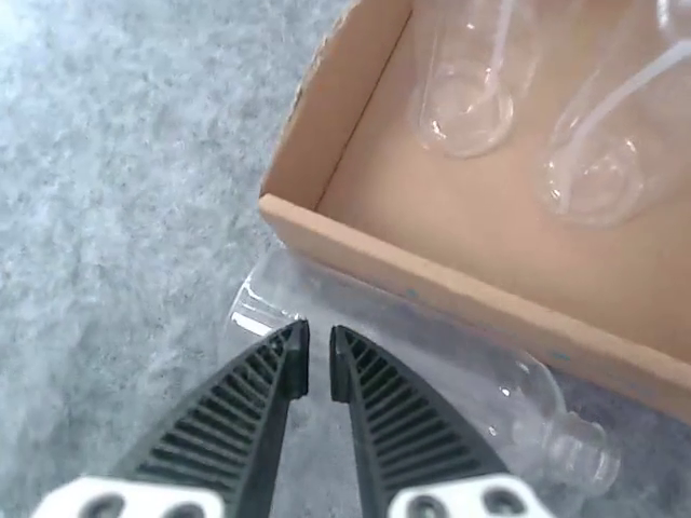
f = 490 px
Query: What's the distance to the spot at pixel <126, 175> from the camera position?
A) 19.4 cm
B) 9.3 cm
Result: A) 19.4 cm
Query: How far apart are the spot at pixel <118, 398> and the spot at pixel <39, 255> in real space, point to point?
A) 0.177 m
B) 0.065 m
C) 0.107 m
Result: B) 0.065 m
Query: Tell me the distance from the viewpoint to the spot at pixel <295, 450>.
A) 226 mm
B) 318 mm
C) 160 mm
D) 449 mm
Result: C) 160 mm
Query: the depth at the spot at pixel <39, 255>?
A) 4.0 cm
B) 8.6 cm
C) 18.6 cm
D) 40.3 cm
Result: C) 18.6 cm
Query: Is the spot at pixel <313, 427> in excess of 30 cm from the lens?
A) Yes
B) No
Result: B) No
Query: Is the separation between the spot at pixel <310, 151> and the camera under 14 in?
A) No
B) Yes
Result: B) Yes
